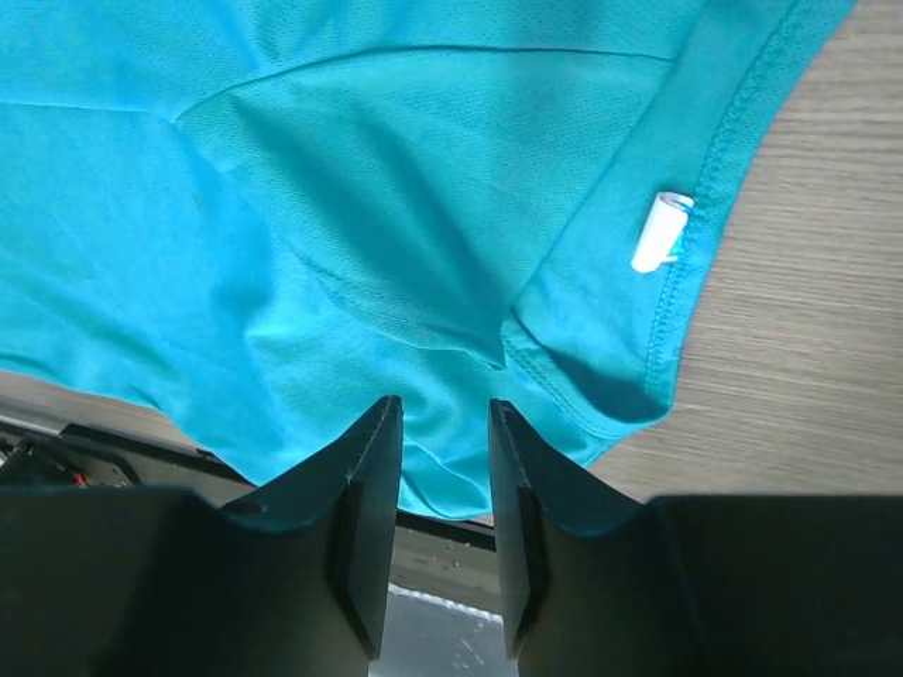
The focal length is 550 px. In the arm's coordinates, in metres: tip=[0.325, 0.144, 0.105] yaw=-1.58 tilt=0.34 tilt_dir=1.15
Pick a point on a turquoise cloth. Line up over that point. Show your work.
Turquoise cloth: at (284, 212)
Where the gripper would land: (515, 245)
Offset right in the picture ≈ -0.084 m
Offset up in the picture ≈ 0.009 m
Picture right, in the arm's axes = (cos(yaw), sin(yaw)) = (cos(-1.58), sin(-1.58)) = (-0.009, -1.000)
Picture up, in the arm's axes = (-sin(yaw), cos(yaw)) = (1.000, -0.009)
Move = offset right × picture right + offset up × picture up = -0.084 × (-0.009, -1.000) + 0.009 × (1.000, -0.009) = (0.010, 0.084) m
Target = tip + move = (0.325, 0.144) + (0.010, 0.084) = (0.335, 0.228) m
Distance to move = √(0.010² + 0.084²) = 0.085 m
Already lined up (within 0.02 m)? 0.085 ≥ 0.02, so no
